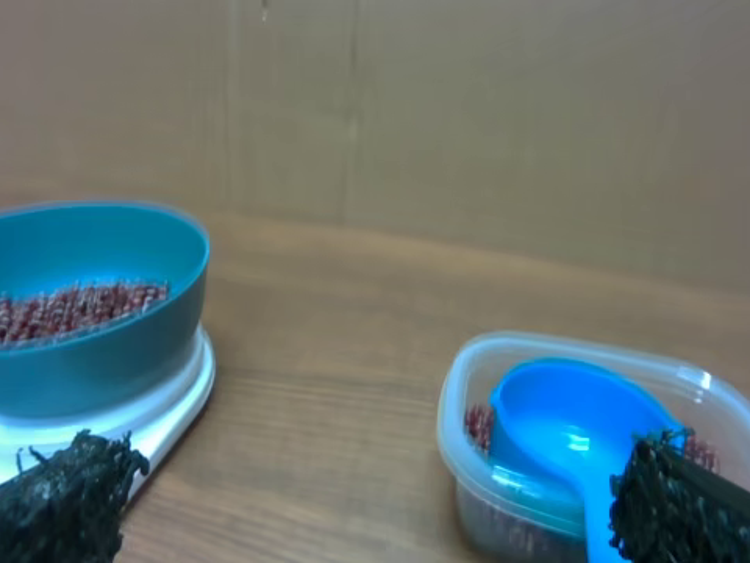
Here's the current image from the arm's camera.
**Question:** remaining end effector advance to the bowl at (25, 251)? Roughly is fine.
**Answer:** ~240 mm

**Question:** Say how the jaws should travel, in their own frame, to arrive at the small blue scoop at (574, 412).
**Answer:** 108 mm right; 115 mm down; 156 mm forward

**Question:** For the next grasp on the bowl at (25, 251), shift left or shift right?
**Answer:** left

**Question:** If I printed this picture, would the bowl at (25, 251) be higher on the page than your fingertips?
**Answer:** yes

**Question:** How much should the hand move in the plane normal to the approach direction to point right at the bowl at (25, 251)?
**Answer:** 239 mm left; 51 mm down

